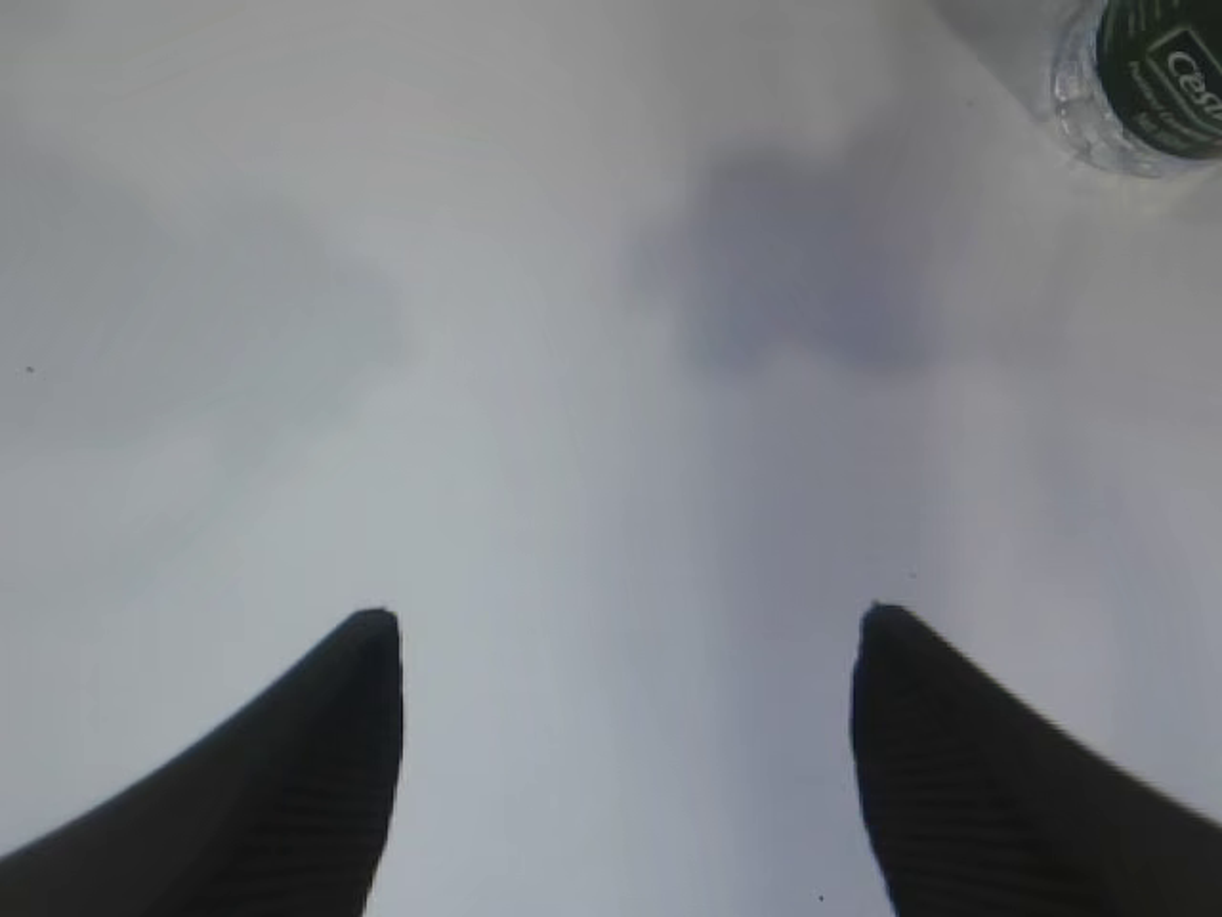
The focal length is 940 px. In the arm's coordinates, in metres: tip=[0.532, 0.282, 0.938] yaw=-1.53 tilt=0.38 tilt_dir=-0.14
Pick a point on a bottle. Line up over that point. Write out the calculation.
Bottle: at (1138, 62)
Going straight down, the gripper lands at: (581, 536)
Gap right in the image ≈ 0.143 m
Gap up in the image ≈ 0.129 m
Image right, in the arm's axes = (cos(yaw), sin(yaw)) = (cos(-1.53), sin(-1.53)) = (0.041, -0.999)
Image up, in the arm's axes = (-sin(yaw), cos(yaw)) = (0.999, 0.041)
Move = gap right × image right + gap up × image up = 0.143 × (0.041, -0.999) + 0.129 × (0.999, 0.041) = (0.135, -0.138) m
New position = tip + move = (0.532, 0.282) + (0.135, -0.138) = (0.667, 0.144) m
Distance to move = √(0.135² + (-0.138)²) = 0.193 m
Lined up before moving (within 0.02 m)? 0.193 ≥ 0.02, so no
